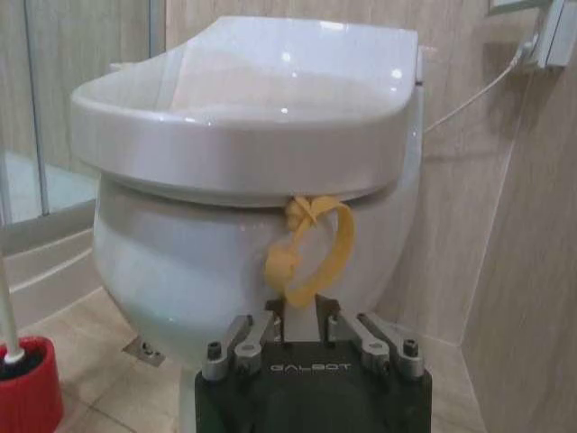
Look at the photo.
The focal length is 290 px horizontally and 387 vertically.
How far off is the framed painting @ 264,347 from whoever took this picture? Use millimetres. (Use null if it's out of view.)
null

